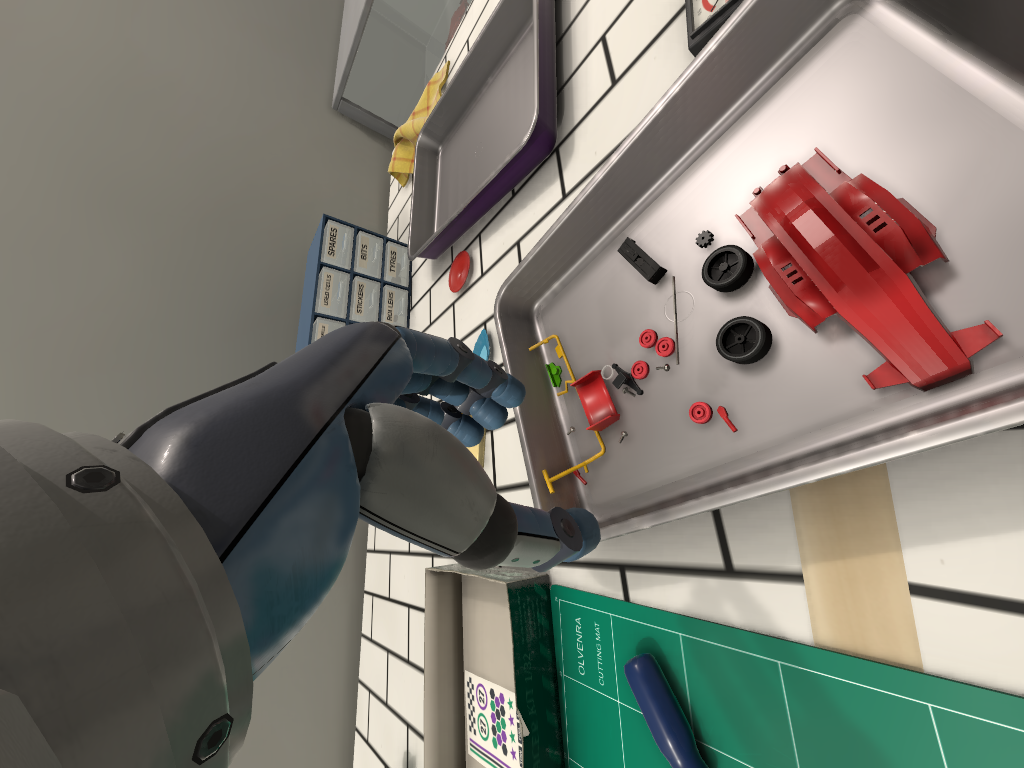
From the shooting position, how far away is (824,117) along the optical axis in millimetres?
198

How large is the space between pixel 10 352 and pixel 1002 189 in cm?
91.1

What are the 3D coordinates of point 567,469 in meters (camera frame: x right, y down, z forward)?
(0.043, 0.067, 0.300)

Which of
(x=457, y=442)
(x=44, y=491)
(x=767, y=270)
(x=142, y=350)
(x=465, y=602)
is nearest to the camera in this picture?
(x=44, y=491)

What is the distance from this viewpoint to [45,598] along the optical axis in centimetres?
3.1

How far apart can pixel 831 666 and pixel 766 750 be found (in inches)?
2.19

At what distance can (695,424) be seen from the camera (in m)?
0.23

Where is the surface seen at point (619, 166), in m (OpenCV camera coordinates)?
(0.074, -0.150, 0.265)

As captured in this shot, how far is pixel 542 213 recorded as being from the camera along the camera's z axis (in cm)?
38.7

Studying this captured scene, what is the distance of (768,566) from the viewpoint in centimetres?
19.3

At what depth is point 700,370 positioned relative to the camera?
0.762 feet

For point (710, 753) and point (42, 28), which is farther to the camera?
point (42, 28)

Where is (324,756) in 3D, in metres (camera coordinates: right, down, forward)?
(-0.291, 0.578, 0.595)

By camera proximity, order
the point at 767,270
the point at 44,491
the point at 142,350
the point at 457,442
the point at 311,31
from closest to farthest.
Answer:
the point at 44,491
the point at 457,442
the point at 767,270
the point at 142,350
the point at 311,31

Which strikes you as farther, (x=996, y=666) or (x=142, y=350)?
(x=142, y=350)

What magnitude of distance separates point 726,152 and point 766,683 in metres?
0.29

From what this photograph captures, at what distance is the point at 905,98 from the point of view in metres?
0.17

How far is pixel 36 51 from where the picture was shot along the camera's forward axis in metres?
0.58

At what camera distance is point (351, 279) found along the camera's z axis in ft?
1.98

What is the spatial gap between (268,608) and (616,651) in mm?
266

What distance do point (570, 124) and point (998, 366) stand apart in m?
0.36

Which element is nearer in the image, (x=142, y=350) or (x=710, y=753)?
(x=710, y=753)

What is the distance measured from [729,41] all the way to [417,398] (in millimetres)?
257
